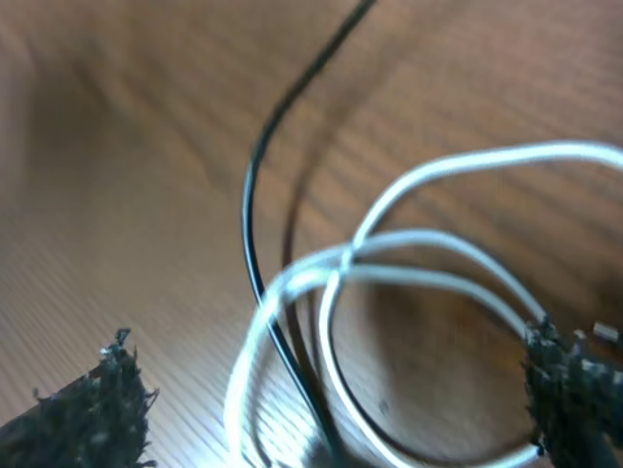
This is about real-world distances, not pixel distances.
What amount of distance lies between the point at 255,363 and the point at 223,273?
1.65 inches

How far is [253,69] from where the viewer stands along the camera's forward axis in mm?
214

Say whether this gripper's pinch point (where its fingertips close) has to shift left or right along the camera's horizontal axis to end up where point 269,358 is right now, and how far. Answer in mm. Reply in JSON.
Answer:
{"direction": "left", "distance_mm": 20}

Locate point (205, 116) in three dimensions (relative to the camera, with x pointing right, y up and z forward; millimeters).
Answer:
(-54, 60, 216)

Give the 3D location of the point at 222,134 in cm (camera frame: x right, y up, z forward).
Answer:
(-4.4, 4.9, 21.0)

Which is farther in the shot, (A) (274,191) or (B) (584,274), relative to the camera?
(A) (274,191)

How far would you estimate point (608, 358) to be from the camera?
5.33 inches

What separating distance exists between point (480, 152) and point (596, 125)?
42mm

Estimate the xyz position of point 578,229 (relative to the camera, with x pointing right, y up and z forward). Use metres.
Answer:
(0.096, 0.002, 0.147)

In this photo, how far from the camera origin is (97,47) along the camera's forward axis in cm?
25.7

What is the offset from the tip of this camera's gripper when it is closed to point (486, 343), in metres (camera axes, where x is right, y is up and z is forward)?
(0.060, -0.005, 0.053)

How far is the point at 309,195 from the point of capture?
18.6 cm

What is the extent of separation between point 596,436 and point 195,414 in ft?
0.509

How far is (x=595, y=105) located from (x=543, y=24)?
1.68 inches

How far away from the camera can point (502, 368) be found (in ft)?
0.475

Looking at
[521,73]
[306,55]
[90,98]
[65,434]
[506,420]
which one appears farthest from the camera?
[90,98]

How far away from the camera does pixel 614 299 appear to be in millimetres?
139

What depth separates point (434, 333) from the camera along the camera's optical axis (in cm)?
15.5

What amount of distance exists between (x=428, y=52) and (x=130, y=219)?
0.164m

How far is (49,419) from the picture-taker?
7.0 cm

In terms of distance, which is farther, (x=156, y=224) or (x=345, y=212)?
(x=156, y=224)

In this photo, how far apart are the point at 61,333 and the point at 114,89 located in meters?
0.137

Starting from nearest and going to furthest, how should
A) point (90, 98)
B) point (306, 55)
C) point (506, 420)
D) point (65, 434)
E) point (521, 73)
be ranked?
point (65, 434) < point (506, 420) < point (521, 73) < point (306, 55) < point (90, 98)

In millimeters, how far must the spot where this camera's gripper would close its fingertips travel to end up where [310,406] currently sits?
74

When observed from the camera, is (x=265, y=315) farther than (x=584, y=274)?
Yes

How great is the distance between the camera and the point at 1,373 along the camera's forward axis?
21.8 centimetres

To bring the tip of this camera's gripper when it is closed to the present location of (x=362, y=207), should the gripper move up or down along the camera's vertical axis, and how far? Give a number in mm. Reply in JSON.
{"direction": "up", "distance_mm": 46}
